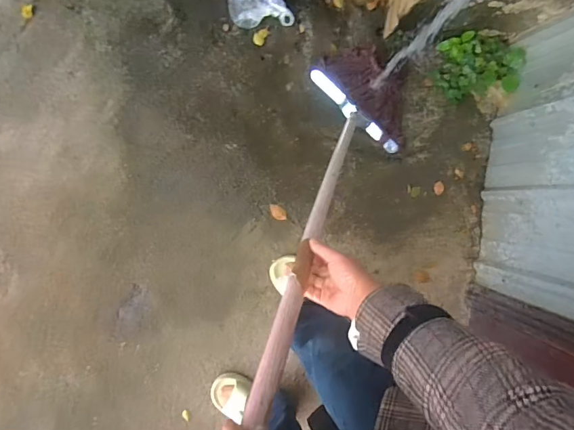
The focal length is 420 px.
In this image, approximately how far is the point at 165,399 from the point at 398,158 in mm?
997

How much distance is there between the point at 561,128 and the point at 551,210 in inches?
7.97

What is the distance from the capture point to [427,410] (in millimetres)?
373

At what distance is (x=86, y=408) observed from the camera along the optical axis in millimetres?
1209

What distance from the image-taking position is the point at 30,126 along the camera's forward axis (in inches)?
47.74

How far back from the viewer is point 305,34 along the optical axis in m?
1.296

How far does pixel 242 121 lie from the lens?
49.69 inches

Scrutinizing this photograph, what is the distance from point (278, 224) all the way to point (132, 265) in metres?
0.435

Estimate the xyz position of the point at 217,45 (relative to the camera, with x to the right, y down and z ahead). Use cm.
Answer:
(-20.8, -51.0, 128.5)

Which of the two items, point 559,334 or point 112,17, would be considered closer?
point 559,334

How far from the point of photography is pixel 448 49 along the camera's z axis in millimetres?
1295

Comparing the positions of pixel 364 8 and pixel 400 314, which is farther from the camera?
pixel 364 8

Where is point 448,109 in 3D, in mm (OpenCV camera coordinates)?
(501, -327, 1304)

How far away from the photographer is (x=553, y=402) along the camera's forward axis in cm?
27.4

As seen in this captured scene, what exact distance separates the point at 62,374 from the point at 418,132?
1270mm

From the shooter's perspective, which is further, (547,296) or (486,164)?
(486,164)

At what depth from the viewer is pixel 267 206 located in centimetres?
125.3

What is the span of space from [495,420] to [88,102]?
4.115ft

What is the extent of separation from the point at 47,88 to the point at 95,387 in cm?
85.9

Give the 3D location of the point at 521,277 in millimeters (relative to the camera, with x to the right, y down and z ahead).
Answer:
(609, 162, 1084)

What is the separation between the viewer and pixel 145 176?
121.5 cm

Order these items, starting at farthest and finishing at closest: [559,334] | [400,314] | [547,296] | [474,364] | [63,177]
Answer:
[63,177]
[547,296]
[559,334]
[400,314]
[474,364]

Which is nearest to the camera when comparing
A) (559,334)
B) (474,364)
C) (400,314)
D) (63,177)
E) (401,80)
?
(474,364)
